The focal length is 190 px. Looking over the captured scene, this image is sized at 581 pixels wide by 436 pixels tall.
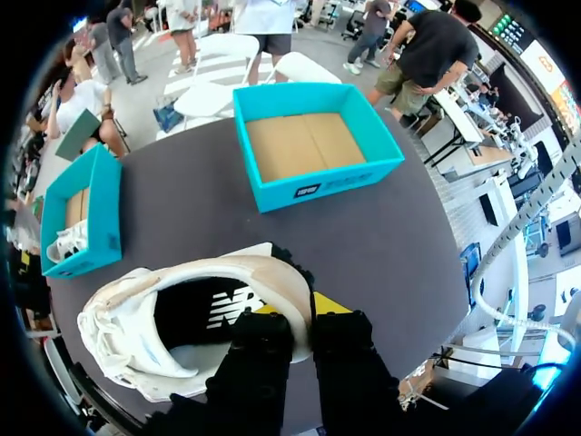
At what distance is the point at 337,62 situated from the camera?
2082 mm

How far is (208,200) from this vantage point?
0.427 m

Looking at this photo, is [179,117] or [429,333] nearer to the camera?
[429,333]

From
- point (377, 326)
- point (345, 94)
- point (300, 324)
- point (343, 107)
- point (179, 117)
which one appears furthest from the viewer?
point (179, 117)

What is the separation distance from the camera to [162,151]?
0.426 m

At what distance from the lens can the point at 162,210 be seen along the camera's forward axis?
391 mm

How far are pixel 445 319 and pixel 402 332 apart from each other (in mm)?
231

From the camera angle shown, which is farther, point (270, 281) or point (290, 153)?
point (290, 153)

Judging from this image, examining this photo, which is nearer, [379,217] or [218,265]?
[218,265]

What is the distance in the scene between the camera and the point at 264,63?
1.743m

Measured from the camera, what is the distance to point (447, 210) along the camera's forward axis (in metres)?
1.459

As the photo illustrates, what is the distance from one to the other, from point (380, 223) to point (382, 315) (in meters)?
0.261

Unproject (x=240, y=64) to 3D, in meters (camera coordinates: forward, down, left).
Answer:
(1.656, -1.973, 0.777)

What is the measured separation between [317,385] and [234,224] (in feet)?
1.520

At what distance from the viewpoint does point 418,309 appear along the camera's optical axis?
475 mm

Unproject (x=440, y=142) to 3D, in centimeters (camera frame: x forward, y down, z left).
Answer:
(166.3, -95.4, -161.8)

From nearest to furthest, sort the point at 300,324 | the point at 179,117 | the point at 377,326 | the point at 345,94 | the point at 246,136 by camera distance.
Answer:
1. the point at 300,324
2. the point at 246,136
3. the point at 377,326
4. the point at 345,94
5. the point at 179,117

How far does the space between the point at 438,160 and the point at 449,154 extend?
19.2cm

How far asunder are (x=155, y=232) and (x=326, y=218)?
1.451 feet

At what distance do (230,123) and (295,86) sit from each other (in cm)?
22.6

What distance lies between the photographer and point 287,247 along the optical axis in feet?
1.450

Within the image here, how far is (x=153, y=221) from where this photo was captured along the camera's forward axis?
0.378m

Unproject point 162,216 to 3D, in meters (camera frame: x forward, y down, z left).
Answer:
(0.387, -0.017, 0.355)
